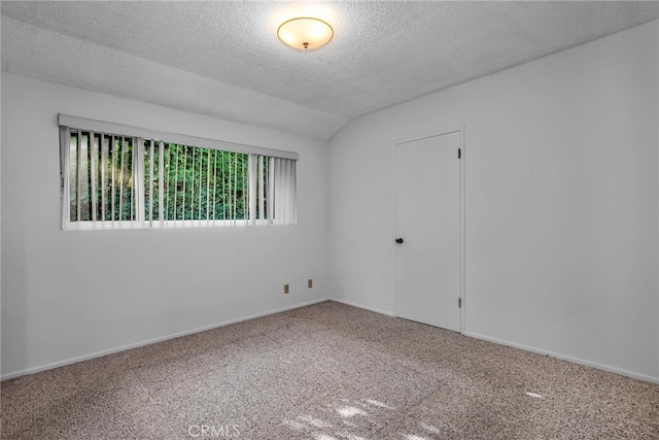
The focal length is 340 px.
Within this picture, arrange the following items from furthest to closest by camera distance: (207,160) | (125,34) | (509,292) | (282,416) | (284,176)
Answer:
(284,176) → (207,160) → (509,292) → (125,34) → (282,416)

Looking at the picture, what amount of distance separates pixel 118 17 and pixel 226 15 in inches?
27.1

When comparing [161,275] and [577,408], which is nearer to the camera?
[577,408]

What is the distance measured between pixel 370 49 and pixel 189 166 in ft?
6.95

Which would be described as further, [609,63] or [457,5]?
[609,63]

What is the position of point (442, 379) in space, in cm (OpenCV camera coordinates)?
(80, 114, 242)

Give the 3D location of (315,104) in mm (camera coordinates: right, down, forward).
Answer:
(-161, -1334, 3922)

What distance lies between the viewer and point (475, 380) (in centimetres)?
240

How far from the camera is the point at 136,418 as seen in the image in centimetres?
198

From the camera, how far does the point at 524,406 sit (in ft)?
6.81

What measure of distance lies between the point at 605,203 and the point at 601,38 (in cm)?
122

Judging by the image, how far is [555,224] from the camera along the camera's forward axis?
2762 millimetres

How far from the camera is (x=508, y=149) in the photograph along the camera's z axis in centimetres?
303

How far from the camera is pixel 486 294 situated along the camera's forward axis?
10.4 ft

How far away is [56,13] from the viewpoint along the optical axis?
2146mm

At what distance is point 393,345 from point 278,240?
189 cm

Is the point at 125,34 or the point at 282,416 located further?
the point at 125,34

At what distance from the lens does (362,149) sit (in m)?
4.31

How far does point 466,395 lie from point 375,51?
257 centimetres

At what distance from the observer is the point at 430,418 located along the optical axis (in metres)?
1.96

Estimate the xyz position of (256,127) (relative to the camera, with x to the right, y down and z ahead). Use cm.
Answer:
(-86, -110, 402)

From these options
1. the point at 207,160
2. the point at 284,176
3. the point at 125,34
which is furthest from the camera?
the point at 284,176

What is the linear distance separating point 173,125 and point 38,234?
1.47m
